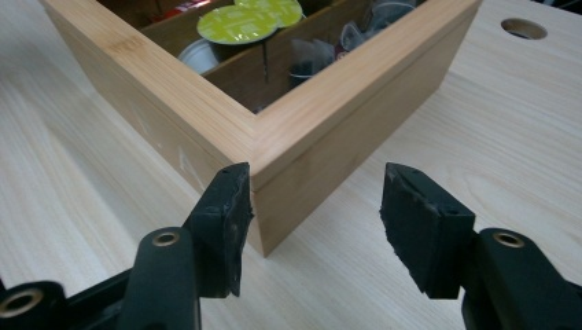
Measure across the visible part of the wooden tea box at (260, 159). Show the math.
Physical size ≈ 12.9 cm
Edges: (260, 41), (260, 252)
Size in pixels = 252 - 41 = 211 px
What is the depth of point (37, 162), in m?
0.224
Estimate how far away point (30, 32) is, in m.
0.336
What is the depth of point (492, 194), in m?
0.211
